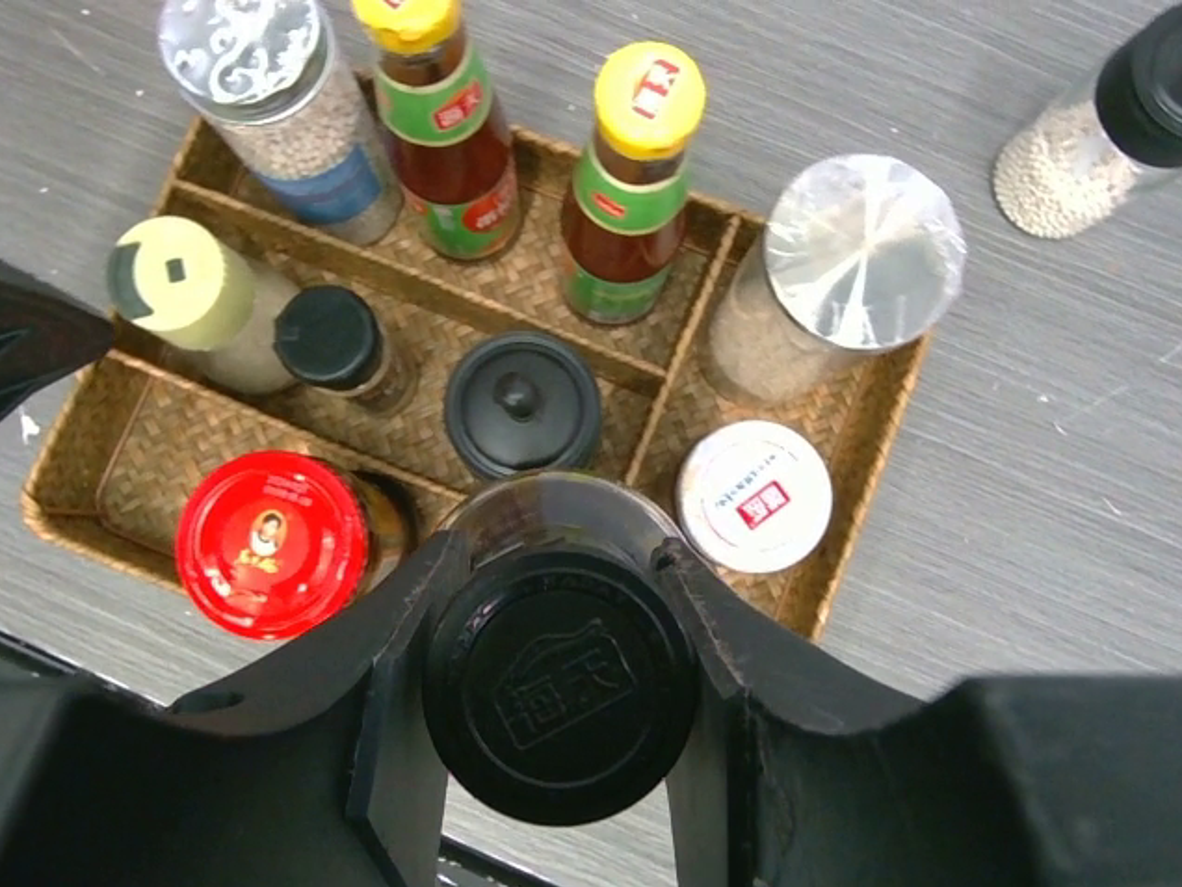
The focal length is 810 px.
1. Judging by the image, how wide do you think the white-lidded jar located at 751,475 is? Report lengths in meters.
0.062 m
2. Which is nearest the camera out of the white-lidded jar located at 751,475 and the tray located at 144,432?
the white-lidded jar
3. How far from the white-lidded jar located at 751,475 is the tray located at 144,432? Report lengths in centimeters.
30.9 cm
